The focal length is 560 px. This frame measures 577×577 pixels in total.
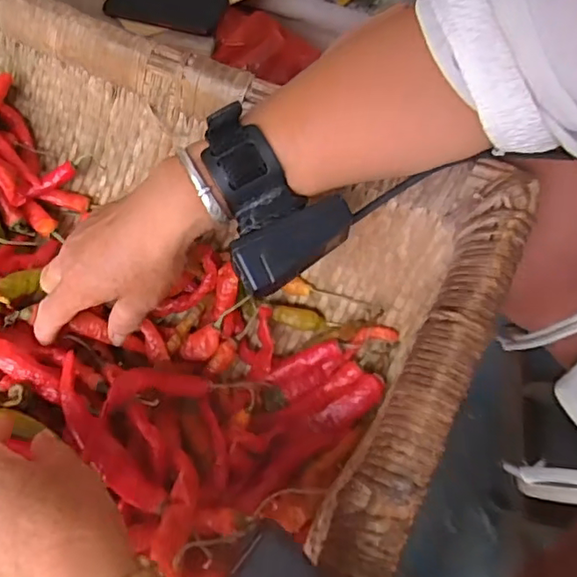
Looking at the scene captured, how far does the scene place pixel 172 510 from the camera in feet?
1.01

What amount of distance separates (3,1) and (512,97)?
367 mm

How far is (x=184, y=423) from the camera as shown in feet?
1.23

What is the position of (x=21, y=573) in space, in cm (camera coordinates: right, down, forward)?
(-10.5, 10.7, 22.4)

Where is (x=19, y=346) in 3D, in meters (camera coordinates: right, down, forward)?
(-0.175, 0.036, 0.349)

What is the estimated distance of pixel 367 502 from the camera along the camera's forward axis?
304 millimetres

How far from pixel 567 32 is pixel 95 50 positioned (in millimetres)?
299

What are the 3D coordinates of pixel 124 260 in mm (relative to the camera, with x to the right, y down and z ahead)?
(-94, -17, 308)

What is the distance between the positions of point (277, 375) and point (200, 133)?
18.0 centimetres

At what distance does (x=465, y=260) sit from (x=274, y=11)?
67.3 cm

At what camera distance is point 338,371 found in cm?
41.2

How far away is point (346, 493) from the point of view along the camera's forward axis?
0.32 m

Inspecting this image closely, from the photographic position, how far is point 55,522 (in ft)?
0.75

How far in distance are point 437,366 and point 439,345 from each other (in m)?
0.01

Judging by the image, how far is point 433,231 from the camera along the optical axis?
382mm

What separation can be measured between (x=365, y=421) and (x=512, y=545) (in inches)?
15.35

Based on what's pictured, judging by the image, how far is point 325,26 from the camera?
0.88 m

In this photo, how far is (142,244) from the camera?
11.98 inches
